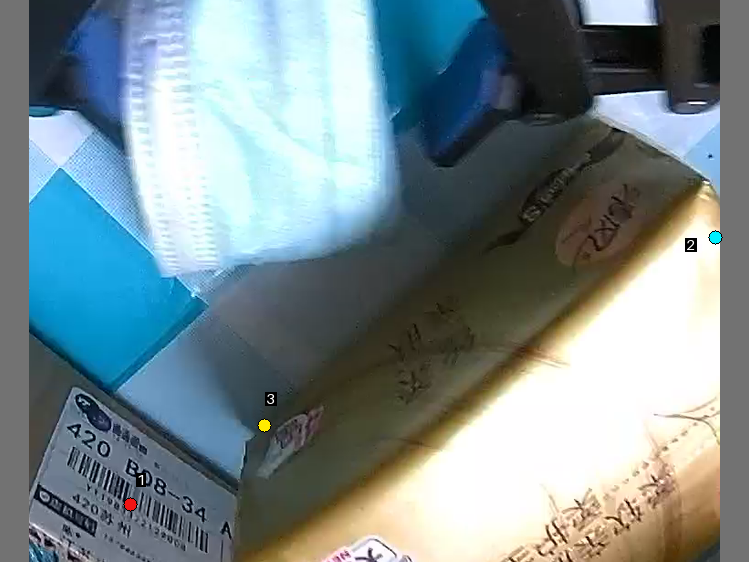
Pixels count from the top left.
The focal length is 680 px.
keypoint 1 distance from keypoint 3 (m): 0.048
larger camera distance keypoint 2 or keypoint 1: keypoint 1
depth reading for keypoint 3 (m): 0.191
